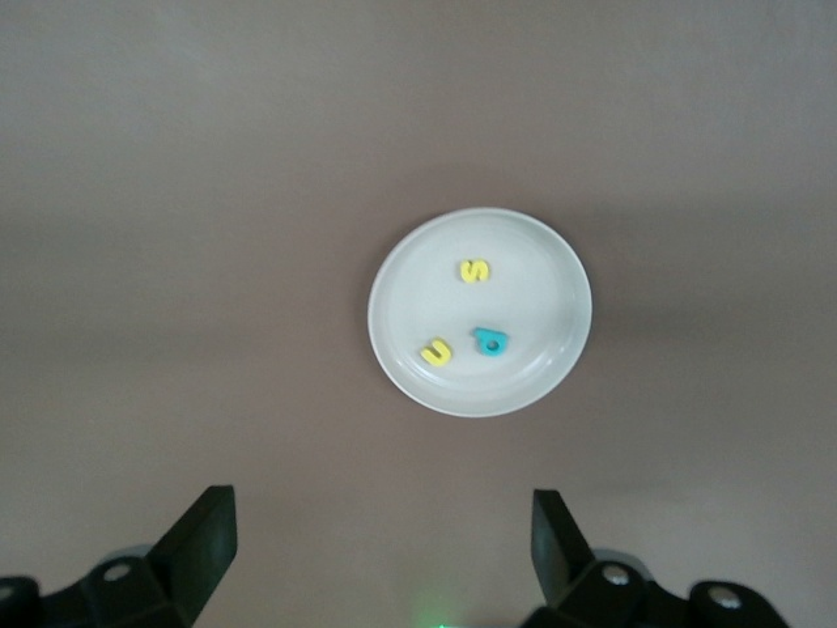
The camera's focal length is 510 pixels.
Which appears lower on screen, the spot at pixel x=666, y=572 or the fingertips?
The spot at pixel x=666, y=572
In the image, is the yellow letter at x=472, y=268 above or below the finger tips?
Above
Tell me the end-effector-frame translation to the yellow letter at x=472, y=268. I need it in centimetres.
Right 5.9 cm, up 6.8 cm, forward 29.3 cm
